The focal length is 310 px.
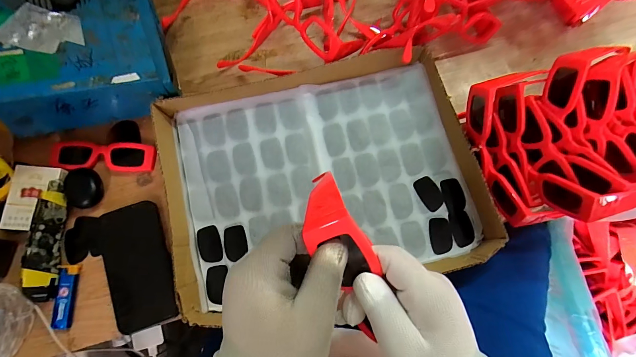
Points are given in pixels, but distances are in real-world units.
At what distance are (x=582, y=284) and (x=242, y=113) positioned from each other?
58.0 cm

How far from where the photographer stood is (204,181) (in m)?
0.441

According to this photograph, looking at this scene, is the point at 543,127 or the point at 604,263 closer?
the point at 543,127

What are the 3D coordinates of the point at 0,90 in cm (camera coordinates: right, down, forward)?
(-35.3, -9.8, 34.2)

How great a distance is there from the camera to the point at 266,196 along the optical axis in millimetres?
437

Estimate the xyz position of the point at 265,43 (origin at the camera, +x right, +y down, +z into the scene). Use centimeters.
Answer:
(-8.8, -22.7, 51.6)

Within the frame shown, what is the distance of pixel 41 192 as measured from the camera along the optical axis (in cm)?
42.3

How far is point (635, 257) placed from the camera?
1.967 ft

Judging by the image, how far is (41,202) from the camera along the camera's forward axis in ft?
1.348

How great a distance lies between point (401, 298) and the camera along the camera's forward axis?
22.0 centimetres

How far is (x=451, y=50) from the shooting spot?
524 mm

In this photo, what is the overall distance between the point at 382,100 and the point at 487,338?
13.74 inches

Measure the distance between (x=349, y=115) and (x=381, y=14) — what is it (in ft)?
0.679

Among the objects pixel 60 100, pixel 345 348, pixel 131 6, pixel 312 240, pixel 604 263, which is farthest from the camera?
pixel 604 263

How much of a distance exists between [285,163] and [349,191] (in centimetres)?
10.2

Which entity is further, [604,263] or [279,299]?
[604,263]

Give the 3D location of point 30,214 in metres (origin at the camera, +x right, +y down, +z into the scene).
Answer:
(-0.385, 0.048, 0.412)

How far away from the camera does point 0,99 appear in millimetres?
339

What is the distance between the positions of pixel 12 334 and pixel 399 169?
55.2cm

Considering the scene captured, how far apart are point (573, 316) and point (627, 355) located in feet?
0.625

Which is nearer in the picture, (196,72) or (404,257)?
(404,257)

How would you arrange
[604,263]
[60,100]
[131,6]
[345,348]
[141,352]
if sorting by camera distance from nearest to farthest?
[345,348] → [60,100] → [131,6] → [141,352] → [604,263]

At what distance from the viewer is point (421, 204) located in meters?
0.442
